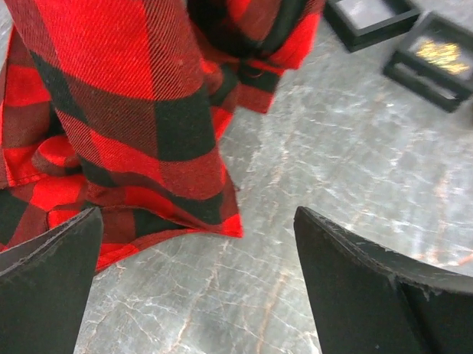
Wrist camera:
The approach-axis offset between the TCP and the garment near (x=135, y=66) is 0.028 m.
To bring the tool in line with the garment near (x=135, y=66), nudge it left.
